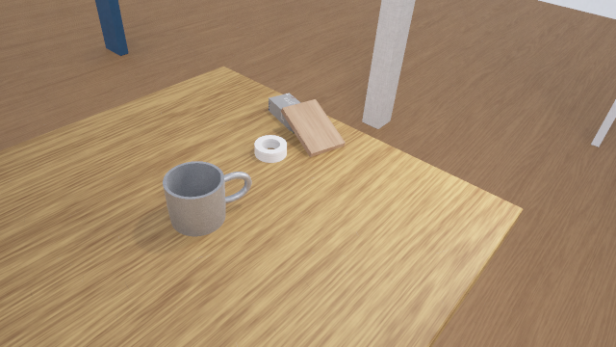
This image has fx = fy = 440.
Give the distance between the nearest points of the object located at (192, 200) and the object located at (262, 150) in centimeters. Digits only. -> 9.9
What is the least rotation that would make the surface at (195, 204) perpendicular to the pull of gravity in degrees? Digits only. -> 90
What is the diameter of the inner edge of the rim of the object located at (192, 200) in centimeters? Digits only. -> 7.1
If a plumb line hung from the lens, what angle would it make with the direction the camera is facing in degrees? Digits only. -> 52
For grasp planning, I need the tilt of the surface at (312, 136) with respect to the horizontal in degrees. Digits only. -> 20
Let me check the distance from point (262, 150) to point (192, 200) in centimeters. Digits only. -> 20.1
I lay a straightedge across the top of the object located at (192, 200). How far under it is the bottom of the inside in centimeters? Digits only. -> 6.2
